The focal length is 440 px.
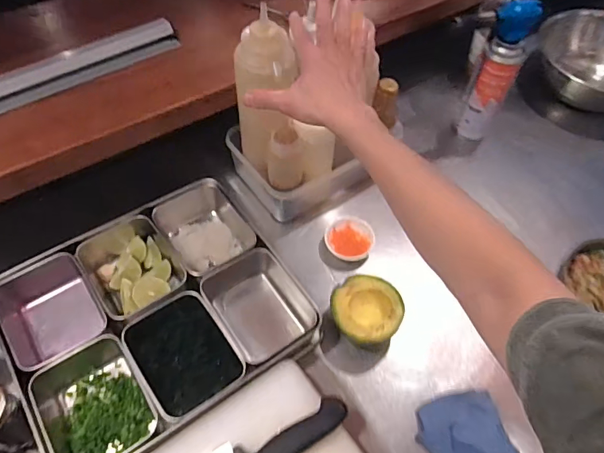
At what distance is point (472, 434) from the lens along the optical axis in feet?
1.599

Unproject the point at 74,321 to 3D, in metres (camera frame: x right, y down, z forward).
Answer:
(-0.313, 0.132, 0.594)

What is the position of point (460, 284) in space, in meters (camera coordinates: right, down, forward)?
(0.129, 0.048, 0.350)

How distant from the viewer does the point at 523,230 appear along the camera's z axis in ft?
2.232

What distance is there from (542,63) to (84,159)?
33.49 inches

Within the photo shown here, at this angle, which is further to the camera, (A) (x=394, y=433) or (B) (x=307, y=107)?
(A) (x=394, y=433)

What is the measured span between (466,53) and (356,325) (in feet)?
2.033

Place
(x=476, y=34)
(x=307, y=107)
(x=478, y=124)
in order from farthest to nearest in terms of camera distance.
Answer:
(x=476, y=34), (x=478, y=124), (x=307, y=107)

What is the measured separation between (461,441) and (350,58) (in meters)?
0.450

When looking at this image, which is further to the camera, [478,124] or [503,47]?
[478,124]

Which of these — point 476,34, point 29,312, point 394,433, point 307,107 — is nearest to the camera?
point 307,107

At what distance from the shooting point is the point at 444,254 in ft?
1.188

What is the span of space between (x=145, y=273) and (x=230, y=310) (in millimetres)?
126

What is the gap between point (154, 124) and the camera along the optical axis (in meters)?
0.586

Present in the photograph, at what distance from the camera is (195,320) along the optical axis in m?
0.535

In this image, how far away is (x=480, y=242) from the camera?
33.1cm

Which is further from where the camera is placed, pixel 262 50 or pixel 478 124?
pixel 478 124

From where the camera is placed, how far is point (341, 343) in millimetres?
581

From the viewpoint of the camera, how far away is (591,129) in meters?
0.895

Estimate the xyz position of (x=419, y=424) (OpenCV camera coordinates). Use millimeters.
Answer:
(143, 242, 517)

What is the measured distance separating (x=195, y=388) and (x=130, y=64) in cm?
45.8

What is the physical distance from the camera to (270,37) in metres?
0.534

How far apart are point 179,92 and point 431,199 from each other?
16.15 inches
